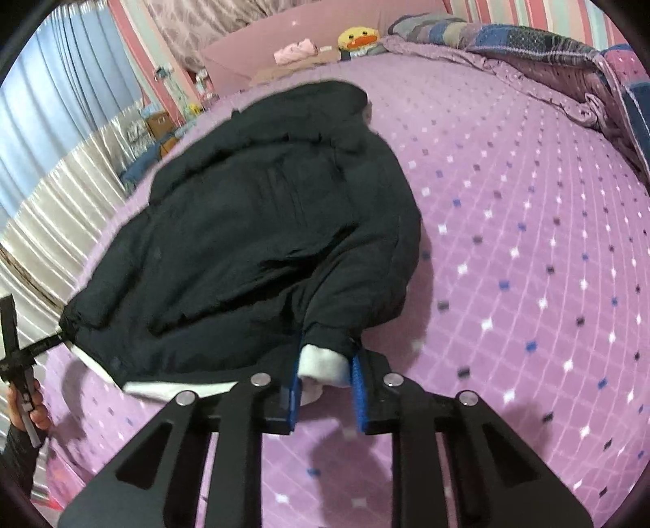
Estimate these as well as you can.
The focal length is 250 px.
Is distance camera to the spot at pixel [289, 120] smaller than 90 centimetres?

yes

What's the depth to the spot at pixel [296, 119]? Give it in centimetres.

36.5

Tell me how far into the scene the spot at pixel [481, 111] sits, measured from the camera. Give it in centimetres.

34.1

